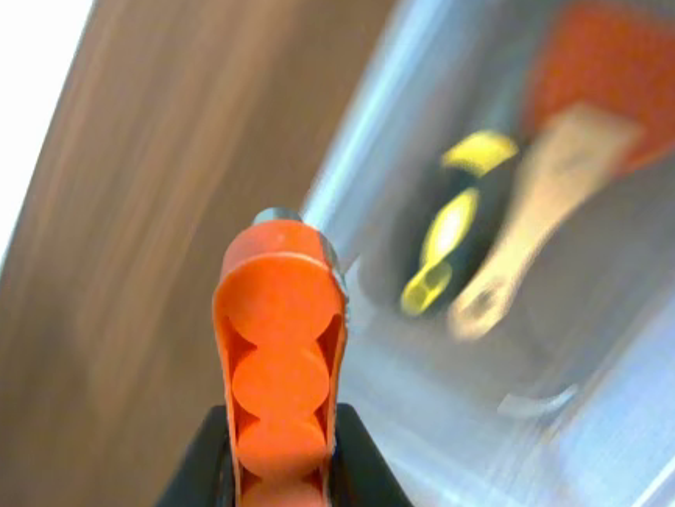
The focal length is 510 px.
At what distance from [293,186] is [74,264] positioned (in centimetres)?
19.3

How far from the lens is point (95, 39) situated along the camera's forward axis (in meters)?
0.353

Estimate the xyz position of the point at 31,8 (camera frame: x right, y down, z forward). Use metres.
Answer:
(-0.204, -0.164, 0.316)

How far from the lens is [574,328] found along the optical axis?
0.302m

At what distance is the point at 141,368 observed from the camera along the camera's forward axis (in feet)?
1.235

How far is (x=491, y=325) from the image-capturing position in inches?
12.28

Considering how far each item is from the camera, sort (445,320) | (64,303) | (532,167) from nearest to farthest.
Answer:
(532,167) < (445,320) < (64,303)

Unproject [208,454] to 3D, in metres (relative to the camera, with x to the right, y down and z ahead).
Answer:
(-0.019, 0.029, 0.071)

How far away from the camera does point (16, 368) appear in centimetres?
40.8

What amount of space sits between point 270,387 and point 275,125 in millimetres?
282

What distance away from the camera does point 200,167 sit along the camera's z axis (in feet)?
1.132

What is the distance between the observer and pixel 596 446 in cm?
30.7

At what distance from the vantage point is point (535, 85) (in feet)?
0.948

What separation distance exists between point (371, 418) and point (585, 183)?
0.191 m

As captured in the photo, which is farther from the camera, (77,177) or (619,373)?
(77,177)

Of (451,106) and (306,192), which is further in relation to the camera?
(306,192)

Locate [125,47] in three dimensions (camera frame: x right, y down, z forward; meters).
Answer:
(-0.152, -0.148, 0.348)

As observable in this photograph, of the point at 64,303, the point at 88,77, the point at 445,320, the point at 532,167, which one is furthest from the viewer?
the point at 64,303

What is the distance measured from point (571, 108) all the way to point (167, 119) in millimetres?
253

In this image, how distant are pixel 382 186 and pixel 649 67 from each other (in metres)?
0.149

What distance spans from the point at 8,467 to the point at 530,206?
47.6 centimetres

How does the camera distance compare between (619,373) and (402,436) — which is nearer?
(619,373)

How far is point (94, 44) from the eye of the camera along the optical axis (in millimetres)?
354
